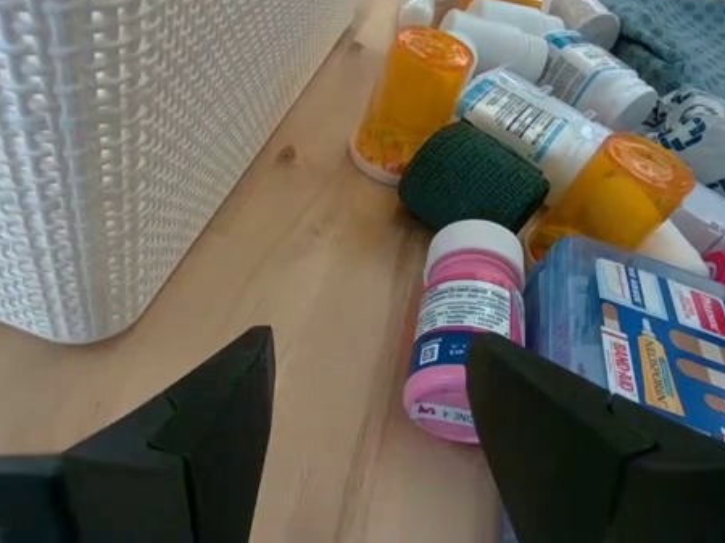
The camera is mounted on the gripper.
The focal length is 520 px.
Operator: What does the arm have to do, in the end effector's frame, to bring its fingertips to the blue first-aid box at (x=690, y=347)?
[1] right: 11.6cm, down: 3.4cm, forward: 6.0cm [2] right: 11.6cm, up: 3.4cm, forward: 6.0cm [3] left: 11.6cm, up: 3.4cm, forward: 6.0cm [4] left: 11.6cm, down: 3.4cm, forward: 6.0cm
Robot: [1] right: 11.6cm, down: 3.4cm, forward: 6.0cm
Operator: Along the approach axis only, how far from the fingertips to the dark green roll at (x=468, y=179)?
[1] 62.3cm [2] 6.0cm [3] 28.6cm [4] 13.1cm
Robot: [4] 13.1cm
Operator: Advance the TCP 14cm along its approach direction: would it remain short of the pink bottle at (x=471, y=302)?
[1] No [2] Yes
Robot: [1] No
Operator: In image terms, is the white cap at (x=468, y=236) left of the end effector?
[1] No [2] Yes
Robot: [1] No
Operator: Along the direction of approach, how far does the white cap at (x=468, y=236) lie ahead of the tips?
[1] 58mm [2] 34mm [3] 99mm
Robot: [3] 99mm
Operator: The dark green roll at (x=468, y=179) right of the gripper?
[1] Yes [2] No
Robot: [1] Yes
